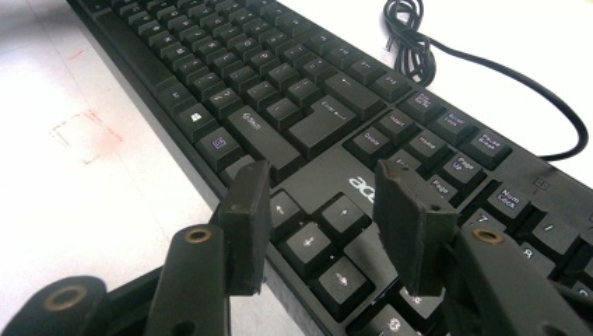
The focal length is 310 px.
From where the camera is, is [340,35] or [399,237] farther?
[340,35]

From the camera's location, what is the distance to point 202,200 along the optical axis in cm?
15.4

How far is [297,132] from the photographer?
0.153m

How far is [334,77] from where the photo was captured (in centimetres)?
17.6

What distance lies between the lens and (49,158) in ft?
0.567

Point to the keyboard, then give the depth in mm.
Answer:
(280, 84), 174 mm

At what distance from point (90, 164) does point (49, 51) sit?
13.7 centimetres

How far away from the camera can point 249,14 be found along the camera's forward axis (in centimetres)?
22.0

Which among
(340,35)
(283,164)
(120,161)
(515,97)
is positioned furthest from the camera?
(340,35)

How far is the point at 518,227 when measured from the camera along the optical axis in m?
0.125

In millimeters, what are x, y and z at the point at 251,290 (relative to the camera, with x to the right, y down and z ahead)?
(-11, 30, 74)

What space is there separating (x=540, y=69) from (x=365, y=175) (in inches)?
6.97

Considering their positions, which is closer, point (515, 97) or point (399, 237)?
point (399, 237)

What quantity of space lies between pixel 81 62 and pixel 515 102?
0.308 m

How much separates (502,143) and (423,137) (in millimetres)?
37

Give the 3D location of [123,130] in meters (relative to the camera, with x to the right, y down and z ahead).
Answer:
(-0.105, -0.022, 0.185)

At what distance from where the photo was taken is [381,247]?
0.122 m

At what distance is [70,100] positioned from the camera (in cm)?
20.2
